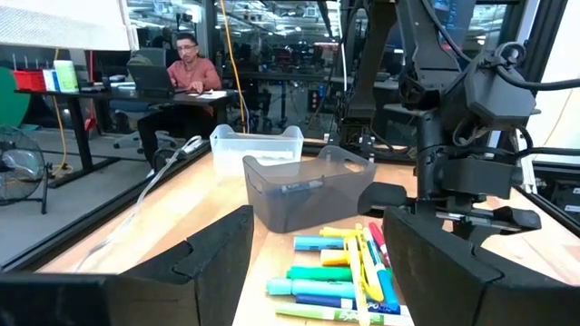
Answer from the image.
Which is farther from the spot the photo was taken from, point (460, 83) or point (470, 312)? -> point (460, 83)
Which one's nearer, point (83, 255) or point (34, 81)? -> point (83, 255)
I'm wondering how far point (103, 182) is from point (460, 83). In m, please. -> 2.89 m
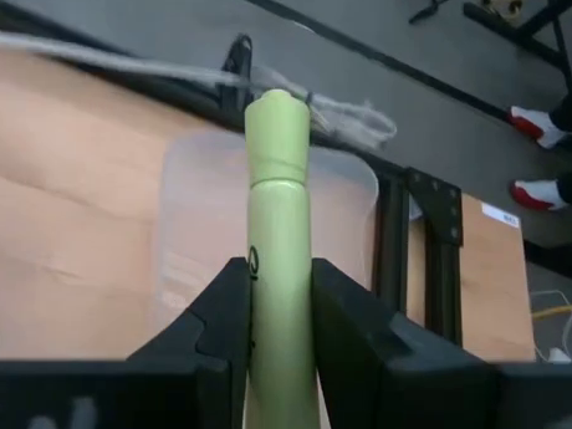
Which is farther from the spot the photo was taken from, point (326, 54) or point (78, 228)? -> point (326, 54)
Which one's nearer, point (450, 73) or point (223, 100)? -> point (223, 100)
I'm wondering how far point (403, 290) is from point (565, 72). In m, please. -> 2.82 m
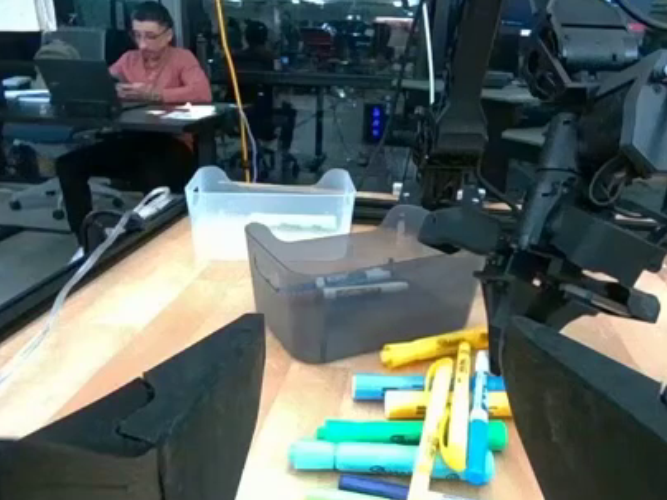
Which is farther from the spot the photo was taken from, point (304, 15) or point (76, 183)? -> point (304, 15)
Which one's nearer, point (507, 306) or point (17, 188)? -> point (507, 306)
I'm wondering how far point (80, 60) is from point (304, 15). In m, please. -> 1.96 m
